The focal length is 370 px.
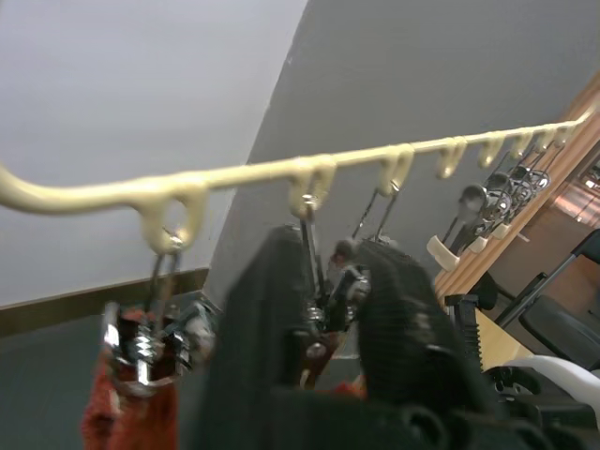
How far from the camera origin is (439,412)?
6.7 cm

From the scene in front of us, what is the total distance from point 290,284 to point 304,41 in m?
0.892

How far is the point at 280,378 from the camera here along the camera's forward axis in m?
0.065

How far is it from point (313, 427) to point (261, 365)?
0.053 feet

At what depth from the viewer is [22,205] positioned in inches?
2.60

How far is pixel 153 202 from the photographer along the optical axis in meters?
0.077

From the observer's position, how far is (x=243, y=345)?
0.222 ft

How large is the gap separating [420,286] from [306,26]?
0.895m

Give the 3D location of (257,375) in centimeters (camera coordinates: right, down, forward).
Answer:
(-0.7, 2.6, 6.4)

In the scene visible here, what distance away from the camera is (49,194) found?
70mm

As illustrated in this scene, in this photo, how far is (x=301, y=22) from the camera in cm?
84.7

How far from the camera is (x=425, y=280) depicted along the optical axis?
0.083 metres

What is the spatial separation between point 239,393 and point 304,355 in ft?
0.048

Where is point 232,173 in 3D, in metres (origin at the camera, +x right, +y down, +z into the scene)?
(-0.016, -0.013, 0.091)

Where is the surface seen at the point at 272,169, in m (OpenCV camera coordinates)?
(-0.007, -0.014, 0.094)

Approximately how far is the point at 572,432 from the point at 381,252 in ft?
0.165

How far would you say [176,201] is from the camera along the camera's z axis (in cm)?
8.2

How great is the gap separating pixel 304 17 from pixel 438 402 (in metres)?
0.927
